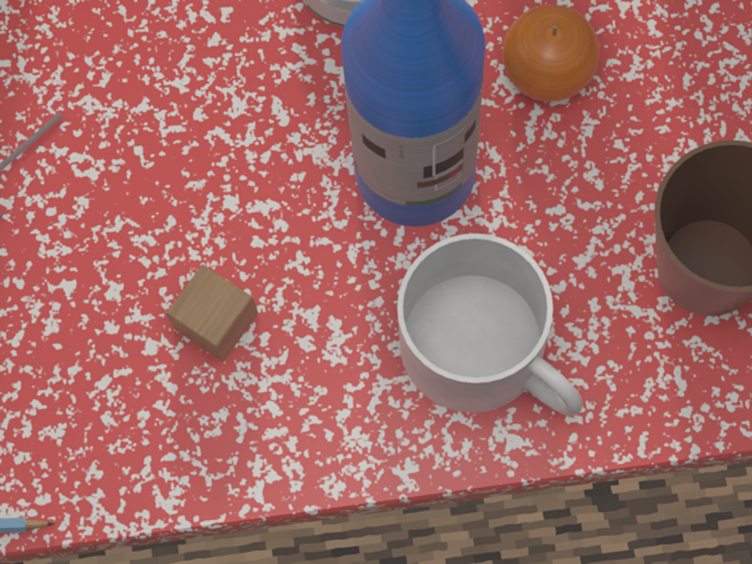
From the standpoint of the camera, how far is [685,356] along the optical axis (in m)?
1.062

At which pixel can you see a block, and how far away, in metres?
[212,312], 1.040 metres

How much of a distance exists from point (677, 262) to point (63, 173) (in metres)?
0.392

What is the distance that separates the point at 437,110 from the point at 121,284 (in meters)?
0.271

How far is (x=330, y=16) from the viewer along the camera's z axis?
3.665 feet

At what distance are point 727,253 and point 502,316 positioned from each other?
144 millimetres

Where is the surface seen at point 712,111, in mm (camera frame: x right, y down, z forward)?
(212, -107, 1108)

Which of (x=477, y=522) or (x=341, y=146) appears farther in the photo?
(x=477, y=522)

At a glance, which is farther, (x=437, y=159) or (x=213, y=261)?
(x=213, y=261)

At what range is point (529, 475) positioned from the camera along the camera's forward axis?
1.044 meters

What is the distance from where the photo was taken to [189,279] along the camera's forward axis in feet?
3.561

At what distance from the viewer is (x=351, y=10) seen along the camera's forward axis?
43.37 inches

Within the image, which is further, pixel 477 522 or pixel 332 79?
pixel 477 522

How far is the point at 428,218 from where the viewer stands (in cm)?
107.9

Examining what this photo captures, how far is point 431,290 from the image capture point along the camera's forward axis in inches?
42.31

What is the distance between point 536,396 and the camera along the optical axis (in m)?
1.038

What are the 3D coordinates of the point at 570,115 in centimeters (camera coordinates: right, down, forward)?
(12.3, -10.5, 111.0)

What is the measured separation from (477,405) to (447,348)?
0.146 ft
